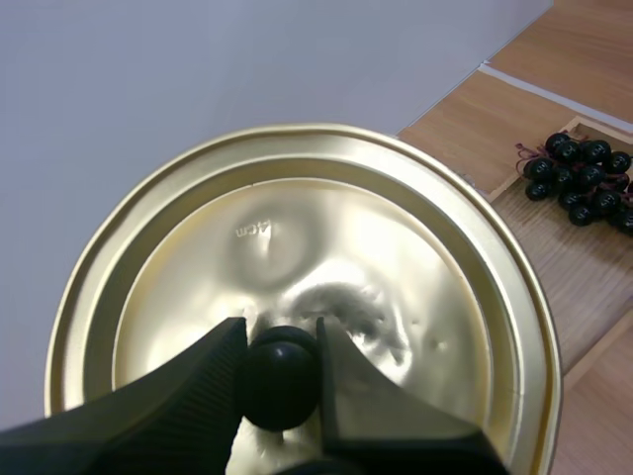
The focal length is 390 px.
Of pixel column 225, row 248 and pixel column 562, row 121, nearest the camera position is pixel column 225, row 248.
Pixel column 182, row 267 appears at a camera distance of fifteen centimetres.
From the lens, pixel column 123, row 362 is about fourteen centimetres away.
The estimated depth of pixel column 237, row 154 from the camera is fourteen centimetres.
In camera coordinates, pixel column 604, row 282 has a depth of thirty-three centimetres.
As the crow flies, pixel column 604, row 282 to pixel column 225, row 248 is thirty-four centimetres.
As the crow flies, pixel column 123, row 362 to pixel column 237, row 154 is nine centimetres.
